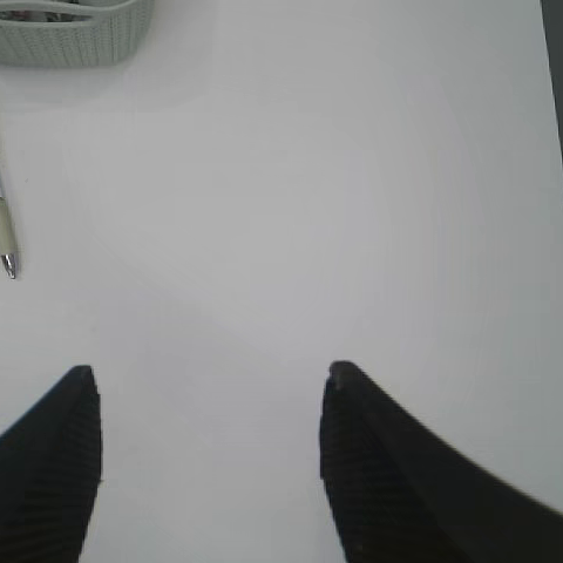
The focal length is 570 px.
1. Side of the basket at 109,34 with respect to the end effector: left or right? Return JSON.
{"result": "left"}
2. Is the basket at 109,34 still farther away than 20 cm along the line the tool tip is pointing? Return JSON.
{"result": true}
